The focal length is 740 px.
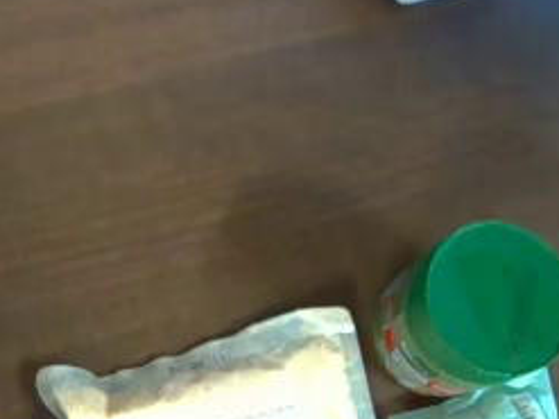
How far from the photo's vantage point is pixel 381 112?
41.6 cm

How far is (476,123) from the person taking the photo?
422 mm

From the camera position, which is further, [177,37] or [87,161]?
[177,37]

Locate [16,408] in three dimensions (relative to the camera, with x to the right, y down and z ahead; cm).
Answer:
(-12.1, 9.2, 33.4)

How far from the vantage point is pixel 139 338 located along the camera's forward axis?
1.159 ft

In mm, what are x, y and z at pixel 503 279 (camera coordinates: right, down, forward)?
(92, 29, 301)

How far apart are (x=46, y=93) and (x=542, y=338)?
10.72 inches

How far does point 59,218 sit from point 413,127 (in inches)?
7.73

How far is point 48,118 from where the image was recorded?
1.267ft

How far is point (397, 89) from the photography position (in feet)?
1.386

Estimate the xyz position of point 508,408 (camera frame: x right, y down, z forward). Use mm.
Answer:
(107, 93, 335)

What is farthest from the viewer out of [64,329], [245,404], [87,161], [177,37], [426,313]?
[177,37]

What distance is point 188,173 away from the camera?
1.269 ft

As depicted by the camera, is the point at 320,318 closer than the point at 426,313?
No

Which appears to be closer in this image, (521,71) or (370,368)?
(370,368)

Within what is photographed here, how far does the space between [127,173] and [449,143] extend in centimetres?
17.7

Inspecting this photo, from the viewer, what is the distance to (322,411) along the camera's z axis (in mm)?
335

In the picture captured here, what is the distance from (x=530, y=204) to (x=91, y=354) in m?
0.248

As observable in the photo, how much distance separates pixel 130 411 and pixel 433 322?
137mm

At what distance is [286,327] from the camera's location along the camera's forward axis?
354 mm

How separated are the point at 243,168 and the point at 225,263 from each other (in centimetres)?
5.3

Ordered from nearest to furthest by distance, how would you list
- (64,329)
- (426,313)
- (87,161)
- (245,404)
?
(426,313) → (245,404) → (64,329) → (87,161)

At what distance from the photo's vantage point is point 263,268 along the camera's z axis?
0.374 metres
